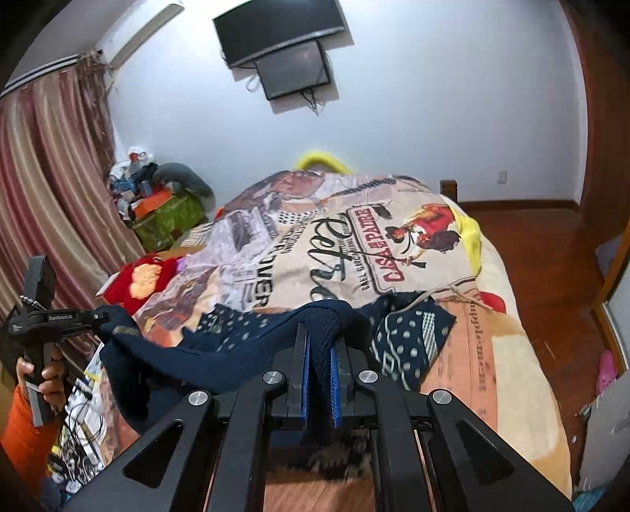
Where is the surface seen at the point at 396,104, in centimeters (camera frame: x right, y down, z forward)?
(45.7, -93.4, 112.3)

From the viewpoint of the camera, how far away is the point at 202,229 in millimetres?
1144

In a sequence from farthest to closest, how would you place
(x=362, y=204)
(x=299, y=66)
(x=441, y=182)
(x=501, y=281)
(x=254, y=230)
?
(x=299, y=66)
(x=441, y=182)
(x=254, y=230)
(x=362, y=204)
(x=501, y=281)

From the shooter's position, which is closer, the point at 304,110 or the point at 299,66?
the point at 299,66

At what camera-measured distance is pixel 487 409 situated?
6.82 inches

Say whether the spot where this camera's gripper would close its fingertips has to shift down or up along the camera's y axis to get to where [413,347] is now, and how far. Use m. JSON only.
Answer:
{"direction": "down", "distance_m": 0.056}

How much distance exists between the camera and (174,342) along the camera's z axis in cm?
45.6

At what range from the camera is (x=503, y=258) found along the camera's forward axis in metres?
1.033

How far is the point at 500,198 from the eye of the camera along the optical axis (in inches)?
52.20

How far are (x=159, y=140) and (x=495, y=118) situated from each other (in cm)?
242.5

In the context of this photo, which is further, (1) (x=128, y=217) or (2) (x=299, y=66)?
(1) (x=128, y=217)

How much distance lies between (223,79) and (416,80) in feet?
3.900

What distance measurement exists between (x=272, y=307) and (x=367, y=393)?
0.383 meters

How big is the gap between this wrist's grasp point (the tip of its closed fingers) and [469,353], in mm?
215

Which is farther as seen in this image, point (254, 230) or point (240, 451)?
point (254, 230)

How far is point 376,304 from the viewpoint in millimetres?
303

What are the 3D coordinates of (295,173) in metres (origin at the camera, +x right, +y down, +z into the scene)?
(-0.079, -0.335, 0.830)

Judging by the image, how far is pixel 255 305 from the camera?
0.471m

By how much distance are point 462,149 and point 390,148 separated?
1.571ft

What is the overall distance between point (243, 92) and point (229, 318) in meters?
1.449

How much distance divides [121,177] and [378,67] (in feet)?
6.562

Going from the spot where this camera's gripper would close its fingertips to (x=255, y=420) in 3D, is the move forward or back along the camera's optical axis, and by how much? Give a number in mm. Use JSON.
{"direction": "back", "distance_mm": 72}

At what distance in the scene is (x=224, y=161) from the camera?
153.7 centimetres

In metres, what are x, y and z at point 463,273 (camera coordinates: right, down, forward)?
(0.243, 0.013, 0.351)

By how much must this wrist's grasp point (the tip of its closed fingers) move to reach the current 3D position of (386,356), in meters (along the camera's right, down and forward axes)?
(0.078, 0.068, 0.127)

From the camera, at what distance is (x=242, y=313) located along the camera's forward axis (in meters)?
0.433

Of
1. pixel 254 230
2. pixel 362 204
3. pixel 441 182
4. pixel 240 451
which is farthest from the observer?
pixel 441 182
